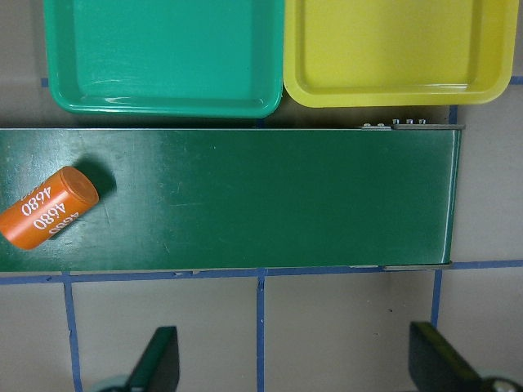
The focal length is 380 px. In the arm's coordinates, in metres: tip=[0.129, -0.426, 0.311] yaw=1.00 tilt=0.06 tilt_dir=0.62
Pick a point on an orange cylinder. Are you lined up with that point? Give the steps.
Orange cylinder: pixel (57, 202)
Spot straight below the gripper: (261, 220)
Error right in the picture ≈ -0.194 m
Error up in the picture ≈ 0.031 m
Picture right, in the arm's axes = (cos(yaw), sin(yaw)) = (cos(1.00), sin(1.00)) = (0.540, 0.841)
Picture up, in the arm's axes = (-sin(yaw), cos(yaw)) = (-0.841, 0.540)
Move = error right · picture right + error up · picture up = -0.194 · (0.540, 0.841) + 0.031 · (-0.841, 0.540) = (-0.131, -0.146) m
Goal = tip + move = (0.129, -0.426) + (-0.131, -0.146) = (-0.002, -0.572) m
Length of the move = √((-0.131)² + (-0.146)²) = 0.196 m
Lined up (within 0.02 m)? 0.196 ≥ 0.02, so no
